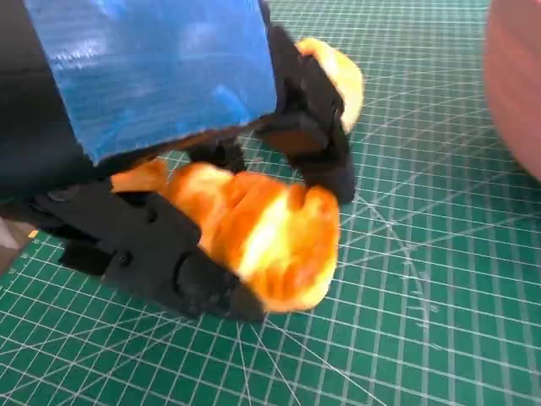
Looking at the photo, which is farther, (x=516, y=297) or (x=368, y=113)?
(x=368, y=113)

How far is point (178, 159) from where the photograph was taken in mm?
223

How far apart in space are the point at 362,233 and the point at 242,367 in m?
0.088

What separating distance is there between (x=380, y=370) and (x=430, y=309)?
36 mm

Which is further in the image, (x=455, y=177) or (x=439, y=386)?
(x=455, y=177)

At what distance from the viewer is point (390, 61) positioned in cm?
27.1

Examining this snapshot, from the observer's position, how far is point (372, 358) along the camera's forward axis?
5.39 inches

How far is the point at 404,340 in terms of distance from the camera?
0.140 metres

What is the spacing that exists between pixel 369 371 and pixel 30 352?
0.503ft

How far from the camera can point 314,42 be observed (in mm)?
201

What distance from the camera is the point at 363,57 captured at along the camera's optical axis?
0.279 meters

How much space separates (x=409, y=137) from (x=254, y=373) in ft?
0.553

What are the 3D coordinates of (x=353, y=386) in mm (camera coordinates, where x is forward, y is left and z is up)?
(131, -34, -72)

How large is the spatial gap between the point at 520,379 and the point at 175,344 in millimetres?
141

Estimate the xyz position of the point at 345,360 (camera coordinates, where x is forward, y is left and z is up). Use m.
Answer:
(0.138, -0.032, -0.065)

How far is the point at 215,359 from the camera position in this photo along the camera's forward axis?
0.467 feet

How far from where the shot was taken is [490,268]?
0.509 ft

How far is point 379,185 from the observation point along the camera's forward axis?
0.193 metres

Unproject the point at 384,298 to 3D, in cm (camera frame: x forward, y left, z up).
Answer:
(15.2, -5.3, -4.3)

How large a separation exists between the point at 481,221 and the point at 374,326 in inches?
3.26
